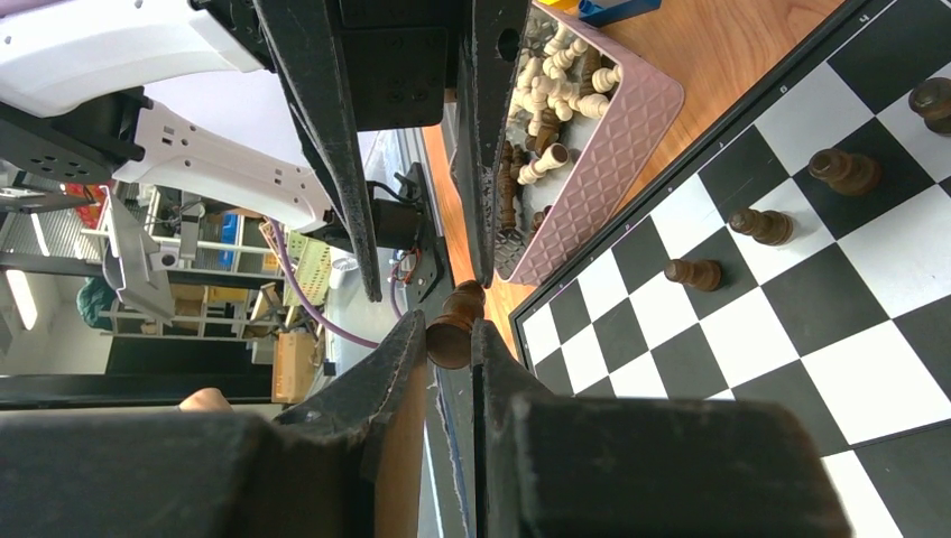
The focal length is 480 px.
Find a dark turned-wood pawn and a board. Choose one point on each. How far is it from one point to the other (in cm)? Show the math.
Dark turned-wood pawn: pixel (850, 173), depth ≈ 17.8 cm
Board: pixel (816, 335), depth ≈ 19.5 cm
Offset across the image ≈ 6.3 cm
Depth offset = 19.5 - 17.8 = 1.7 cm
Straight-line distance = sqrt(offset across the image^2 + depth offset^2) = sqrt(6.3^2 + 1.7^2) = 6.5 cm
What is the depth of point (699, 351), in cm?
24.2
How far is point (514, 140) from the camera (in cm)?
46.4
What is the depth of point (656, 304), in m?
0.269
